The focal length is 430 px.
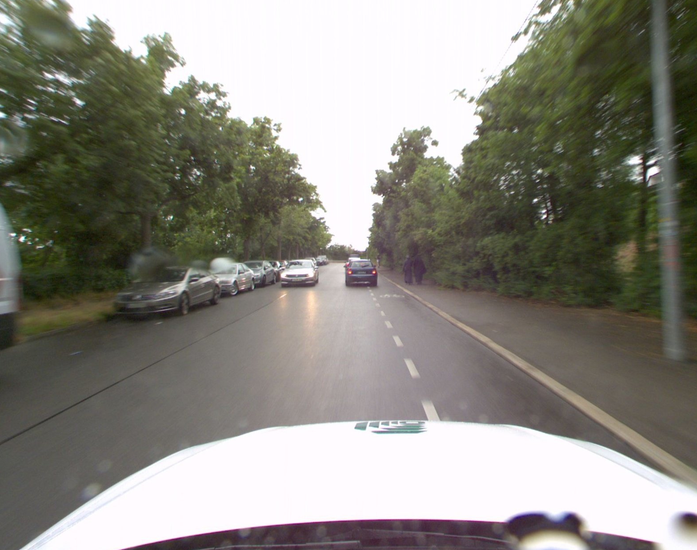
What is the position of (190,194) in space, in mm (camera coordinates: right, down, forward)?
(-6860, -3553, 19574)

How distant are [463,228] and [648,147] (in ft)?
42.1

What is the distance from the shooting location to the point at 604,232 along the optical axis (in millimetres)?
11800

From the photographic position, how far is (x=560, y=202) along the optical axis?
1377 centimetres

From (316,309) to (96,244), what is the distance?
557 inches

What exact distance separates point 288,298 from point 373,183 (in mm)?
17419

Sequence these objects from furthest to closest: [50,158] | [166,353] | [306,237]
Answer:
[306,237]
[50,158]
[166,353]

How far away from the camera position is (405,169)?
104 feet

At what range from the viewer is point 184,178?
19.6 metres

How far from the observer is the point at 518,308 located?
38.1ft

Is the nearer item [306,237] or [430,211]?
[430,211]

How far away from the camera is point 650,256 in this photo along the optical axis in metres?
10.0

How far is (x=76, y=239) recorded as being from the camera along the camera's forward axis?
2083cm

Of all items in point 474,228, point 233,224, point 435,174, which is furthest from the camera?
point 233,224

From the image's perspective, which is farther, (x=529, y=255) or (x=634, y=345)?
(x=529, y=255)

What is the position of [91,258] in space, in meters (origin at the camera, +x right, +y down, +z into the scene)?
(-11.64, -0.80, 20.88)

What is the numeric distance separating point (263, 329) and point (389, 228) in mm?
26430

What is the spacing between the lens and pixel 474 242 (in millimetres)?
18061

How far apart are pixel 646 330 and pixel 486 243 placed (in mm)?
7750

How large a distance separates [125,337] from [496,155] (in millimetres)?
10946

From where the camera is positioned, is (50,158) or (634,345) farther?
(50,158)

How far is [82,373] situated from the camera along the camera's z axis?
639cm

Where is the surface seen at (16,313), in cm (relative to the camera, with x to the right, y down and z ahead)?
(-458, 52, 646)
